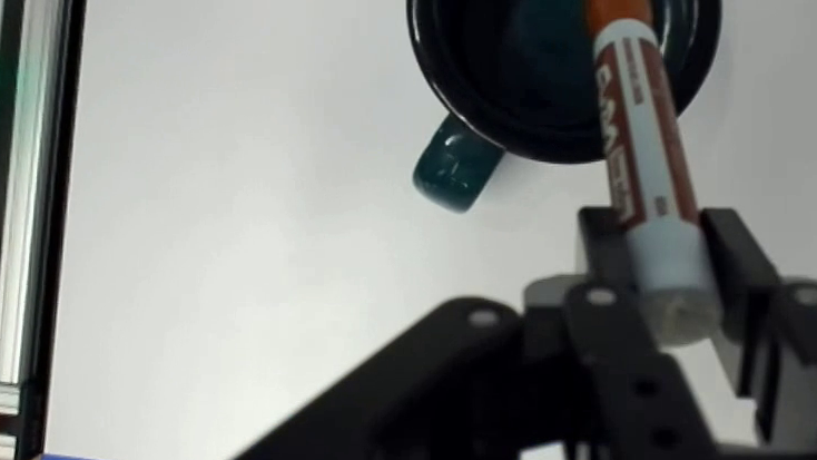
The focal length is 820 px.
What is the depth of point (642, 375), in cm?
10.0
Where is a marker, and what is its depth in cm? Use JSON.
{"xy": [652, 193], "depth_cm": 16.6}
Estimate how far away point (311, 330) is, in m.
0.37
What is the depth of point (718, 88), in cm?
35.7
